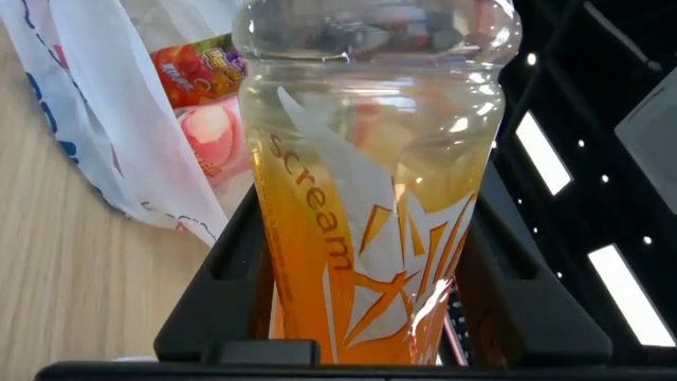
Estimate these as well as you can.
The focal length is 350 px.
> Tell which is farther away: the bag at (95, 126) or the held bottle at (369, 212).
Looks like the bag.
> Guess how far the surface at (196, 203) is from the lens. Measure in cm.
23.8 cm from the camera.
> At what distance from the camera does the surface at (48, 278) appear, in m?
0.173 m.
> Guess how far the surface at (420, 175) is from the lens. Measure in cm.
The camera is 7.4 cm from the surface at (420, 175).
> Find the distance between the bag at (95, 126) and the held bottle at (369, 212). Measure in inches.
My estimate is 7.8 in.
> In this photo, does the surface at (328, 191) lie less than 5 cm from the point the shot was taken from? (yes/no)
no
